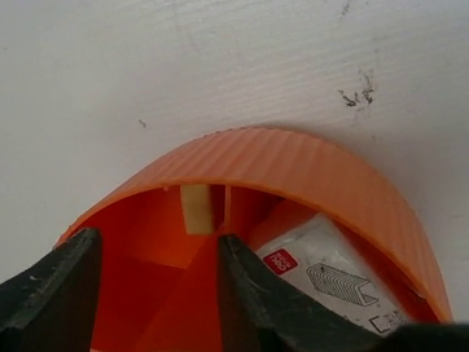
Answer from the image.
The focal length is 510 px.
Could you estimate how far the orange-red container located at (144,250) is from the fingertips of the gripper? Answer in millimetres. 94 mm
